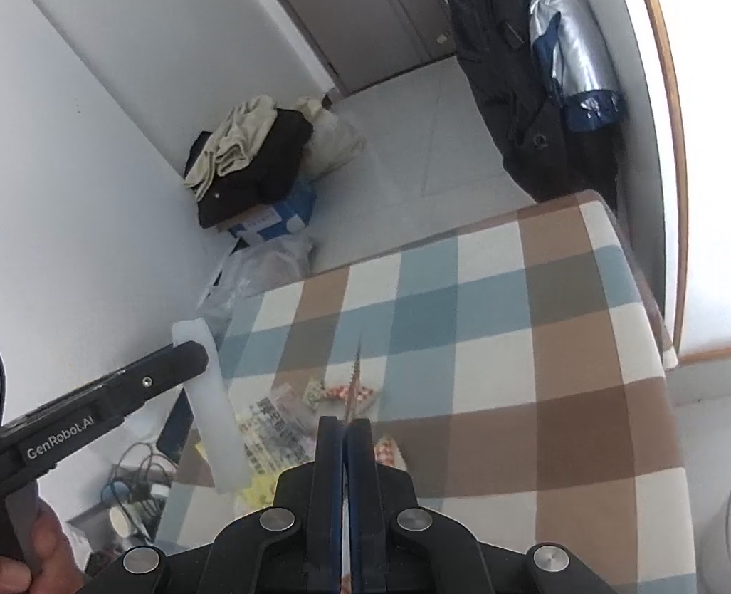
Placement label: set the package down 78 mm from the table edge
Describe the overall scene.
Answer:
A table with a brown, blue and white checked cloth stands in a room with white walls and a pale tiled floor. A black gripper points over the table toward some small packages, and another black device with a pale tip is held by a hand at the left. Clothes and bags are piled in the far corner, and dark items hang near a doorway.
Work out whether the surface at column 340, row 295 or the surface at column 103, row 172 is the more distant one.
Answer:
surface at column 103, row 172
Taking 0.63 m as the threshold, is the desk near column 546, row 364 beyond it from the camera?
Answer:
No
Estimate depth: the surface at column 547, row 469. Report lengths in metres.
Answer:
0.244
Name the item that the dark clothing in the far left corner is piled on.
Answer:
A blue box
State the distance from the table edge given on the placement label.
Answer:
78 mm
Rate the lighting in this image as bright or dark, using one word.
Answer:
Bright
